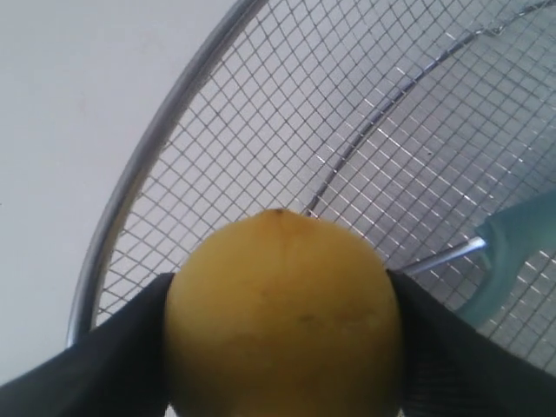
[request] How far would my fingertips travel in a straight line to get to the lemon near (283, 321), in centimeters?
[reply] About 3.8 centimeters
